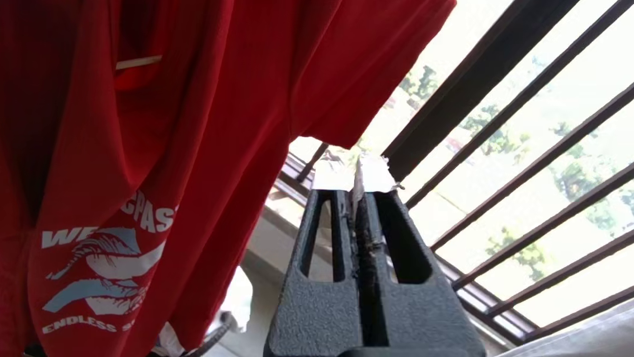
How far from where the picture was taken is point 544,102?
764mm

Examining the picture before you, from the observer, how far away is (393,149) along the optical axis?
90.4 centimetres

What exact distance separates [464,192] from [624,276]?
1.371 feet

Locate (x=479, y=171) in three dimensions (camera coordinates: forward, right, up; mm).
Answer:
(889, 380, 17)

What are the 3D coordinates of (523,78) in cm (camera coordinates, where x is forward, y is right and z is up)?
(75.8, 41.4, 20.0)

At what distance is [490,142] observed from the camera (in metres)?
0.838

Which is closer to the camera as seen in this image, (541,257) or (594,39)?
(594,39)

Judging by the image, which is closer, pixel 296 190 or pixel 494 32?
pixel 494 32

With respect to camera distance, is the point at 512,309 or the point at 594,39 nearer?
the point at 594,39

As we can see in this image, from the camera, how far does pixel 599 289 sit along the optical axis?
93.0cm

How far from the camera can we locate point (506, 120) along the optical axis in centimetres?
79.6

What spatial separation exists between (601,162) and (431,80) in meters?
0.390

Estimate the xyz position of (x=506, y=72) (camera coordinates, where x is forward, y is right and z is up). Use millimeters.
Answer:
(751, 376, 211)

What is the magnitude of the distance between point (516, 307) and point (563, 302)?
116 mm

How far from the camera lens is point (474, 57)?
762mm

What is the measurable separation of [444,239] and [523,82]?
43.0 cm

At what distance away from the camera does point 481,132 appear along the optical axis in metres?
0.827

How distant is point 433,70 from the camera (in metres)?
0.823

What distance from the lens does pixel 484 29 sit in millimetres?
751

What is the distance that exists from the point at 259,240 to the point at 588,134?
32.37 inches

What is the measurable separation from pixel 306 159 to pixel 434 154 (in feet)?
1.072
